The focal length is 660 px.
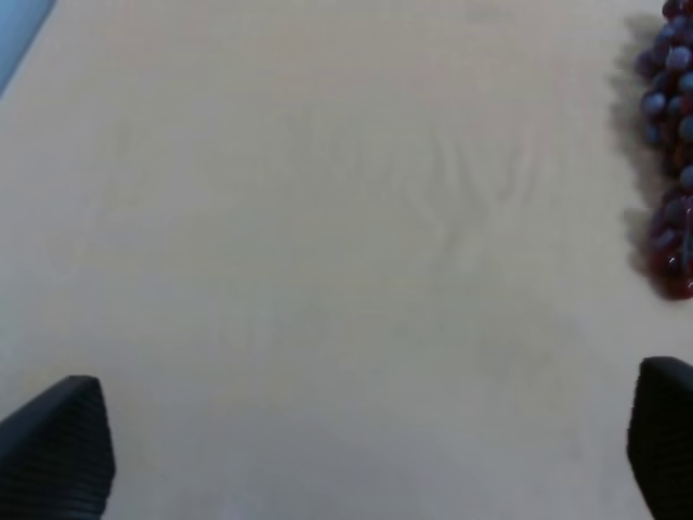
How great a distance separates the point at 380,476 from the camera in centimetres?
35.4

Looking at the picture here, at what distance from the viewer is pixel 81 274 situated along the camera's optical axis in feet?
1.324

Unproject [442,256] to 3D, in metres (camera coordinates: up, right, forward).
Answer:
(0.003, 0.061, 0.433)

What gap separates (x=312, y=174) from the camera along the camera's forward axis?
18.17 inches

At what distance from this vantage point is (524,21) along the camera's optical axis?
1.874 feet

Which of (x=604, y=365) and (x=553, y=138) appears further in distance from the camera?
(x=553, y=138)

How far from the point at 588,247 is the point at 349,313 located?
0.171 m

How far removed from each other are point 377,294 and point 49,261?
202 millimetres

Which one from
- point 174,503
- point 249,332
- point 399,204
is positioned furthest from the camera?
point 399,204

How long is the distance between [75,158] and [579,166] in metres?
0.356

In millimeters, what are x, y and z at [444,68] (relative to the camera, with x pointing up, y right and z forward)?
(154, 76, 532)

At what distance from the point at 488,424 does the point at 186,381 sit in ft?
0.563

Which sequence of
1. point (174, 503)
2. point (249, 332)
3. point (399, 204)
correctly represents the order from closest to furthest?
point (174, 503), point (249, 332), point (399, 204)

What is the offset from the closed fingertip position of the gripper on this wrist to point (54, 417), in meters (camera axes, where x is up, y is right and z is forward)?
(0.004, -0.048, -0.020)

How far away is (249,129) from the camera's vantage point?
480mm

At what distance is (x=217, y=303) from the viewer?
400mm

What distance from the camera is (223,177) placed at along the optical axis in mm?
454

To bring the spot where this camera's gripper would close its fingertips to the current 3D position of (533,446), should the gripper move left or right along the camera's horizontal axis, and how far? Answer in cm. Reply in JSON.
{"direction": "right", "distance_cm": 9.8}

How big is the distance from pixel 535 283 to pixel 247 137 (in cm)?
22.5

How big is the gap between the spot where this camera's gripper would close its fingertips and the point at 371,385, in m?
0.265

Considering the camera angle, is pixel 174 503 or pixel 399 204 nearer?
pixel 174 503

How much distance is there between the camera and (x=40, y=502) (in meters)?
0.096

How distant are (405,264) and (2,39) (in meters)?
0.343

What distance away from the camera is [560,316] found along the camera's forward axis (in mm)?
416

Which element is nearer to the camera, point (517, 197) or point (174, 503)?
point (174, 503)

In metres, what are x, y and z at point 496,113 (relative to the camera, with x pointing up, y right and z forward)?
(0.114, 0.112, 0.509)

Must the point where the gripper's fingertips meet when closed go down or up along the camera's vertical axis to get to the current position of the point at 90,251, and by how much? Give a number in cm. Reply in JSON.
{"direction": "up", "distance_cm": 3.4}
